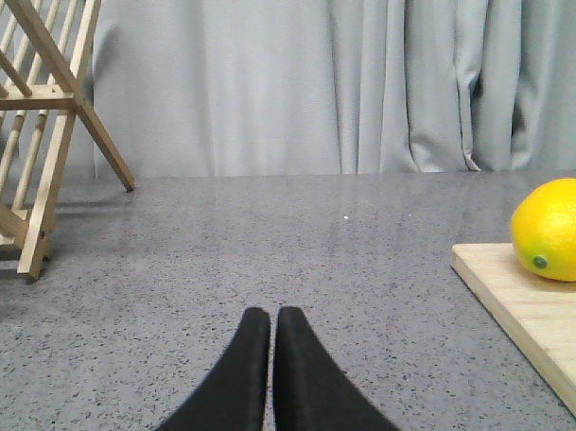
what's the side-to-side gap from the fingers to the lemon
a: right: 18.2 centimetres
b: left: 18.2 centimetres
a: right: 18.2 centimetres

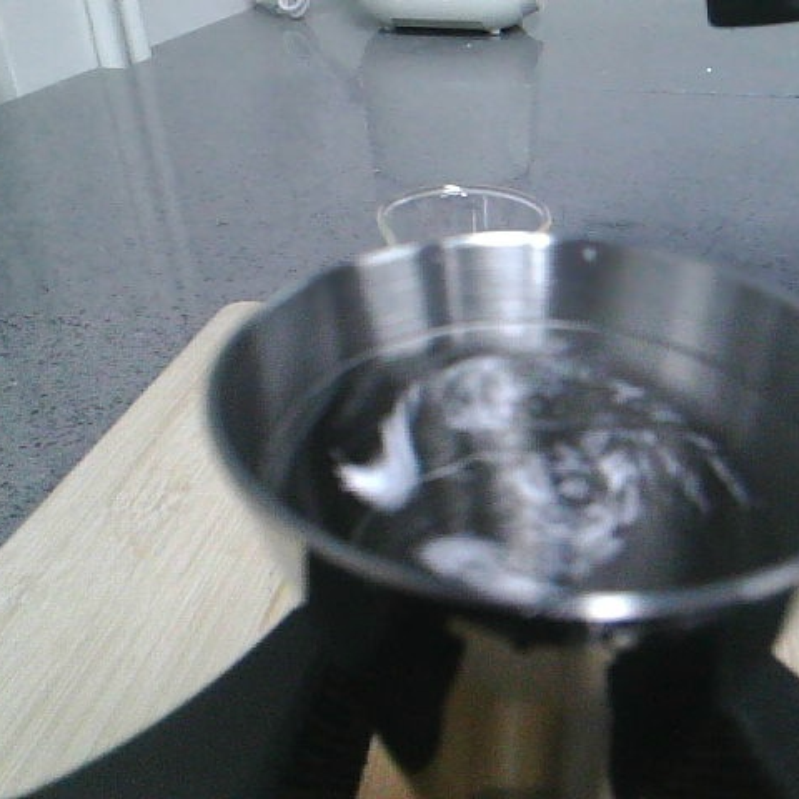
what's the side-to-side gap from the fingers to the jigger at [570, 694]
right: 0.5 centimetres

